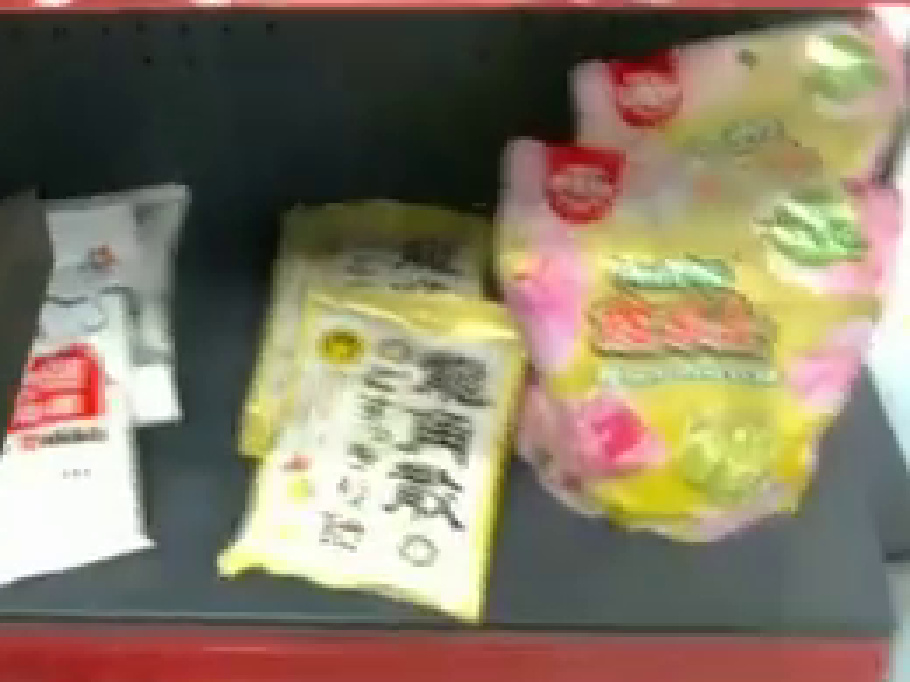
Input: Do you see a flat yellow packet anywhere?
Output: Yes.
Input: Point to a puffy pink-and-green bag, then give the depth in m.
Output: (701,309), 0.518 meters
